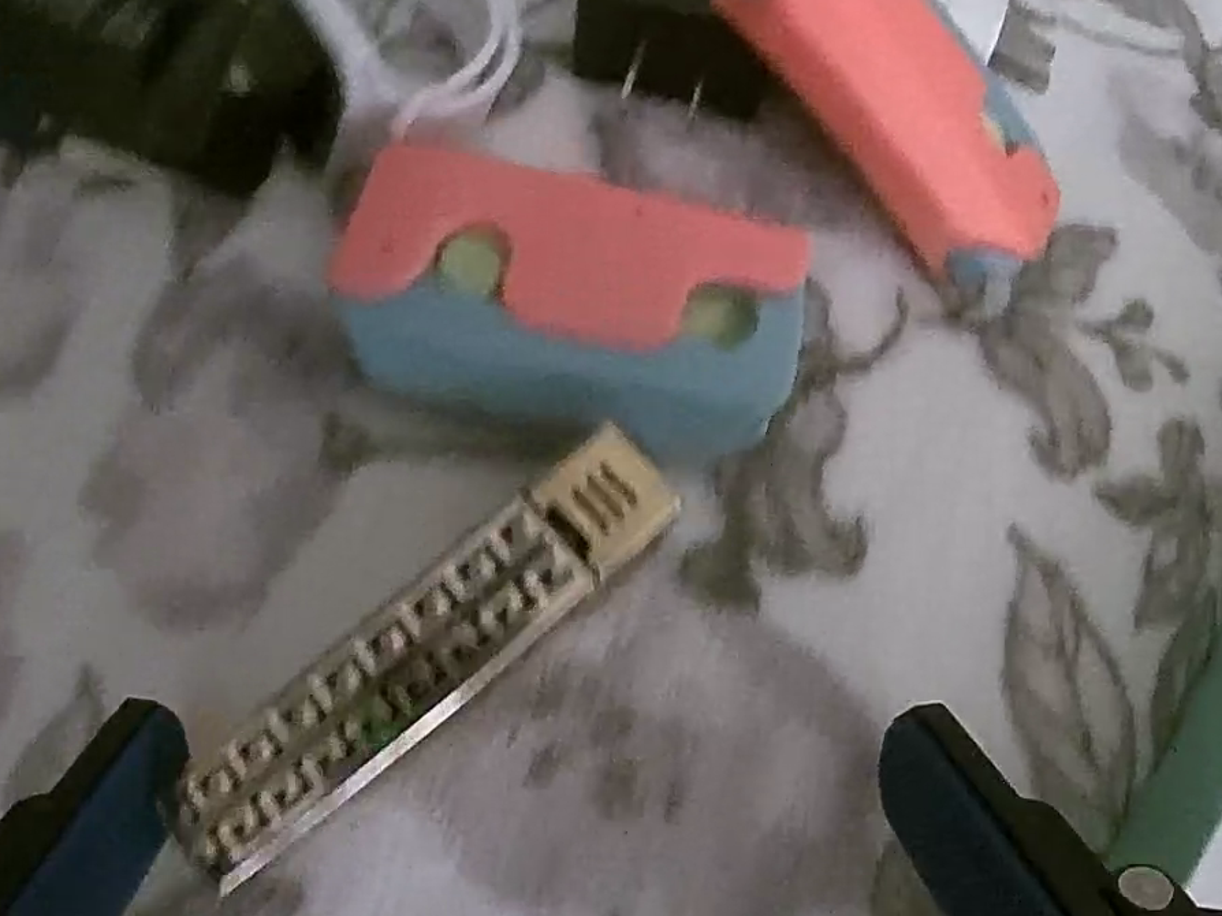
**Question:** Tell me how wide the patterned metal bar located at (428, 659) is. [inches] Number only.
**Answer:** 0.6

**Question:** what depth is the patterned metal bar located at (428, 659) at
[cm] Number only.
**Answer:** 10.1

